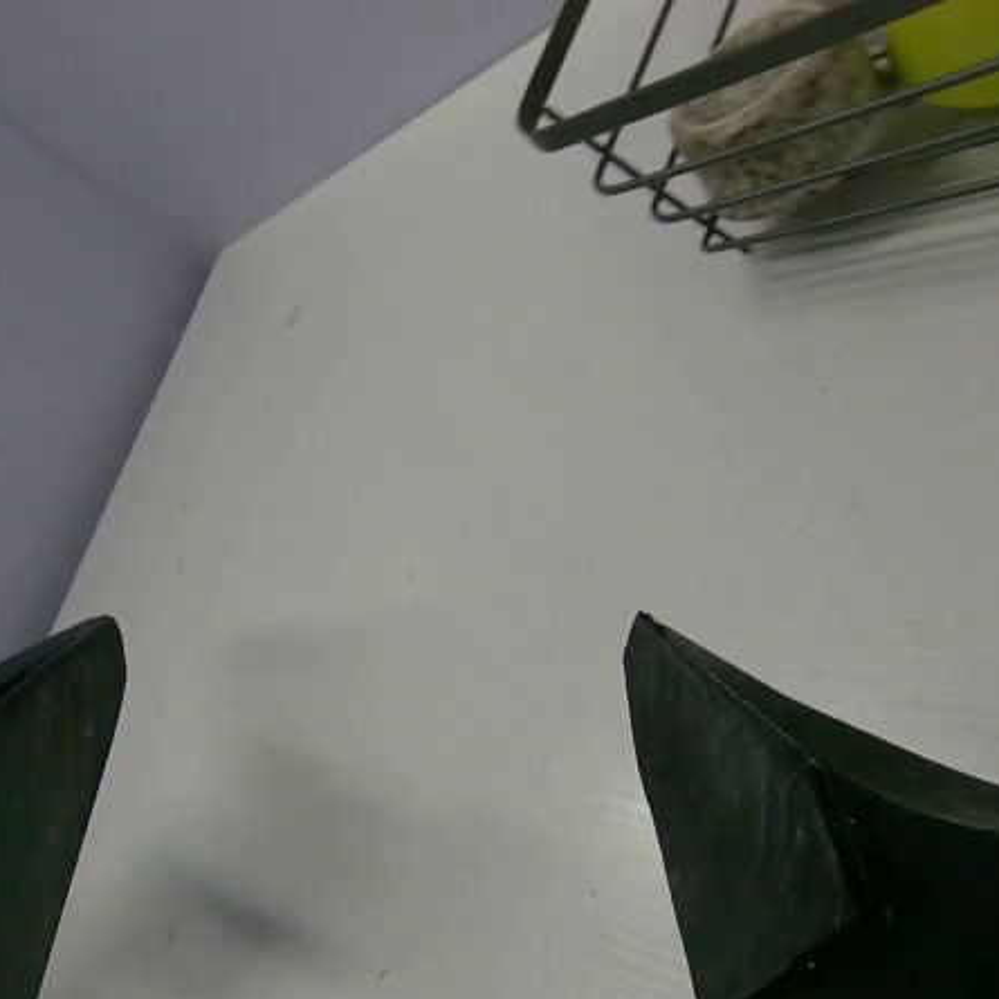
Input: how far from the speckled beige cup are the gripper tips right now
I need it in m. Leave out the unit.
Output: 0.269
